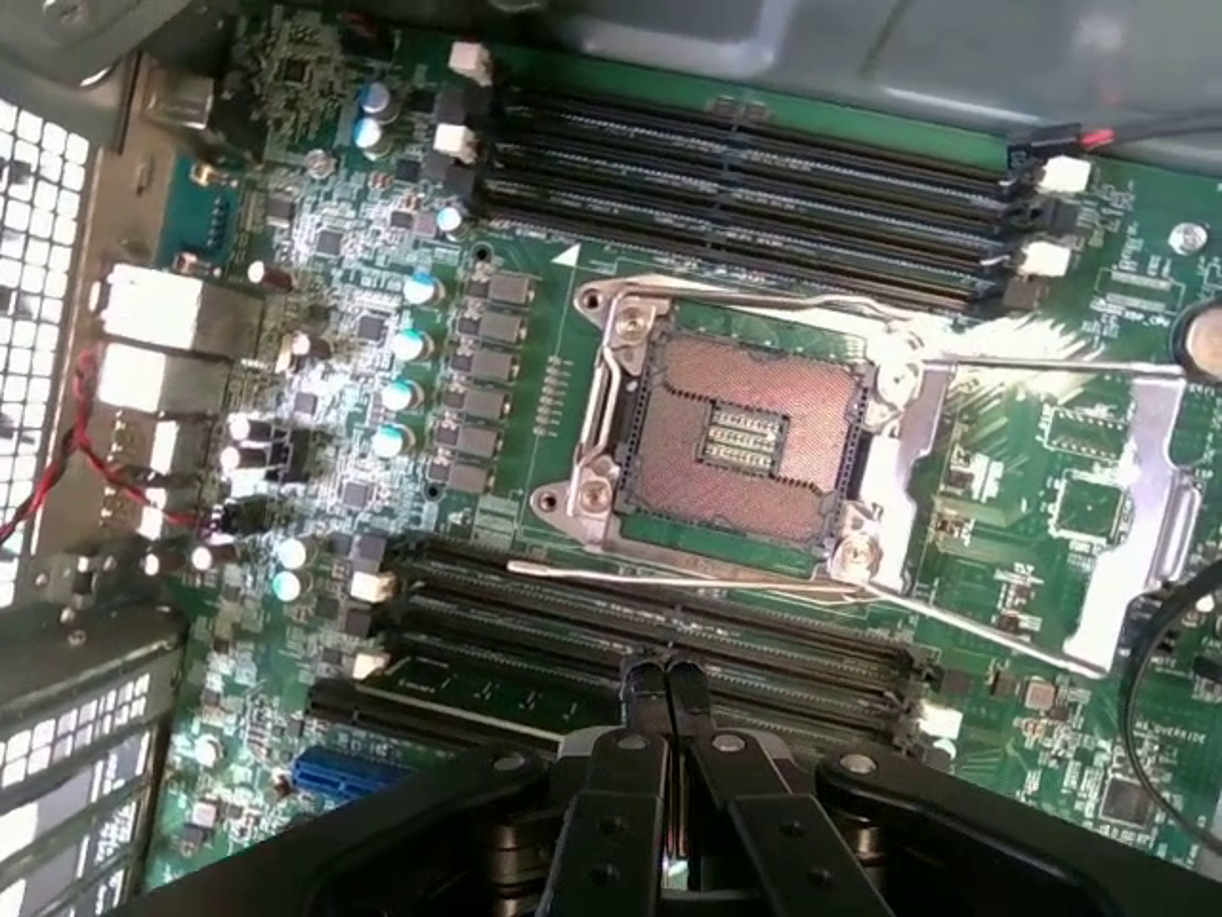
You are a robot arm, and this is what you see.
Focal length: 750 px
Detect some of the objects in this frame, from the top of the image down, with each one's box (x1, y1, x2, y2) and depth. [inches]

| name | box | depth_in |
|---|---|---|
| green motherboard | [145, 10, 1222, 886] | 7.7 |
| black memory slot | [512, 86, 1004, 199] | 7.4 |
| black cable | [1083, 109, 1222, 149] | 7.0 |
| black memory slot | [496, 113, 1002, 231] | 7.8 |
| black memory slot | [496, 124, 997, 237] | 7.6 |
| red cable | [1081, 128, 1115, 151] | 7.0 |
| black memory slot | [495, 143, 999, 264] | 7.7 |
| black memory slot | [487, 162, 983, 275] | 7.6 |
| black memory slot | [485, 176, 981, 298] | 7.7 |
| black memory slot | [485, 197, 1002, 313] | 7.7 |
| red cable | [0, 348, 195, 544] | 7.1 |
| black cable | [0, 430, 74, 546] | 6.7 |
| black memory slot | [411, 537, 930, 678] | 8.0 |
| black cable | [1119, 560, 1222, 856] | 6.6 |
| black memory slot | [412, 581, 911, 709] | 7.9 |
| black memory slot | [411, 602, 903, 714] | 8.0 |
| black memory slot | [411, 608, 907, 739] | 8.0 |
| black memory slot | [401, 634, 913, 762] | 7.8 |
| black memory slot | [306, 678, 558, 753] | 8.0 |
| blue connector slot | [290, 745, 412, 802] | 8.0 |

